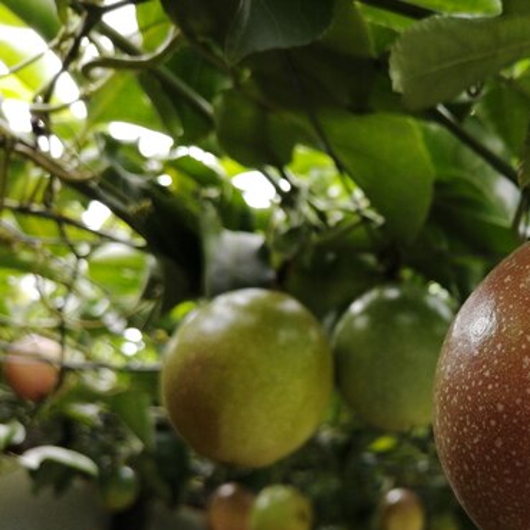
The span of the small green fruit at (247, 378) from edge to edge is 5.4 cm.
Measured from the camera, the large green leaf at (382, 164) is 39.1 cm away.
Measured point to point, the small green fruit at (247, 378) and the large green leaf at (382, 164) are 7.8 cm apart.
